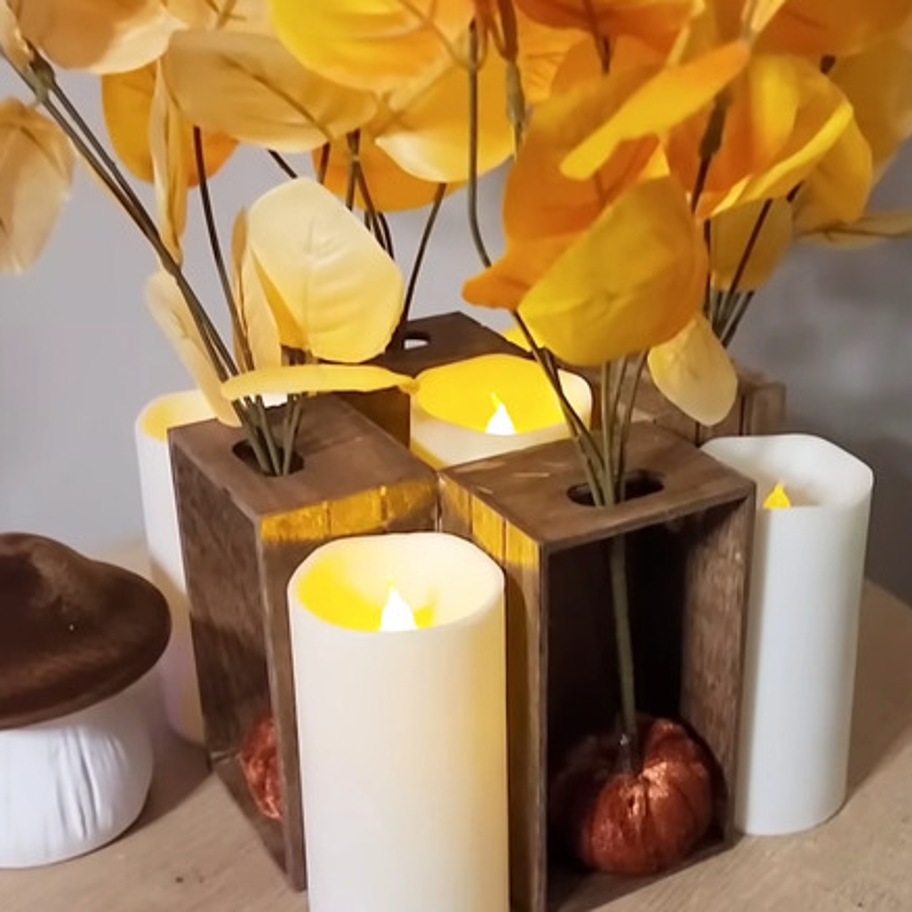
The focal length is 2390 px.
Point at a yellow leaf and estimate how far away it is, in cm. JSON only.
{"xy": [259, 92], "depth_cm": 81.7}
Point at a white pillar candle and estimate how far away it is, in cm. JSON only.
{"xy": [798, 629], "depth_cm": 92.7}
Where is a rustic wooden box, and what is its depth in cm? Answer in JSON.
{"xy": [263, 563], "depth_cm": 86.7}
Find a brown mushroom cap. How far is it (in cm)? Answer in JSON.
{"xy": [13, 638], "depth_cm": 90.4}
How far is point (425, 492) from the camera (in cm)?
89.8
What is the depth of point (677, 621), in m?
0.951
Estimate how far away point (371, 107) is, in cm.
83.4
